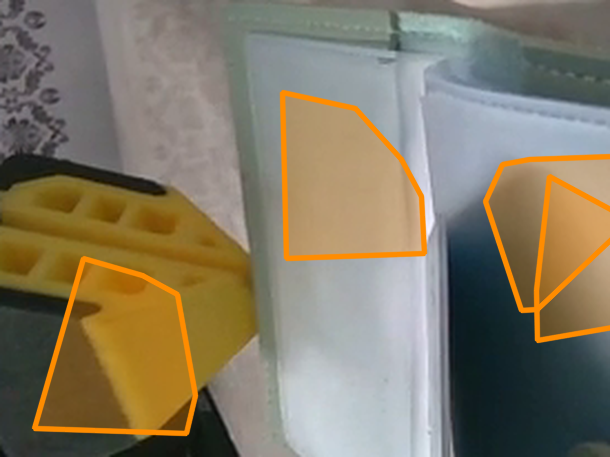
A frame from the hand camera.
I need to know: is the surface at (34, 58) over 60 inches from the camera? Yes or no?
No.
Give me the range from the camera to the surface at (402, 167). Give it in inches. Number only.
5.5
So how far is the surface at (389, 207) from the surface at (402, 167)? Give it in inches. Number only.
0.4
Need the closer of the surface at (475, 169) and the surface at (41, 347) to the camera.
surface at (475, 169)
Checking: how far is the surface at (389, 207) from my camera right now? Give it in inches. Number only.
5.8
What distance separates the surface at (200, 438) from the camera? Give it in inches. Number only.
18.9
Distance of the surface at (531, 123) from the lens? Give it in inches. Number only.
3.8
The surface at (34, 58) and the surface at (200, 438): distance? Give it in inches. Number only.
14.5
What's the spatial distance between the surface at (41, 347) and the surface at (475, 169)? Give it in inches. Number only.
4.5
